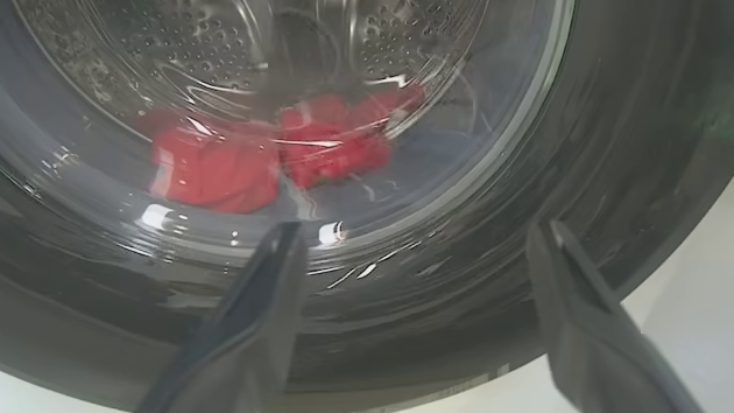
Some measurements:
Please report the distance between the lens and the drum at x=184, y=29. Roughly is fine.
34 centimetres, roughly.
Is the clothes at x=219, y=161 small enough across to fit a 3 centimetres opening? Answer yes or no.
No
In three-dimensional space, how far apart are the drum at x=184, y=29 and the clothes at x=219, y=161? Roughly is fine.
It comes to 8 centimetres.
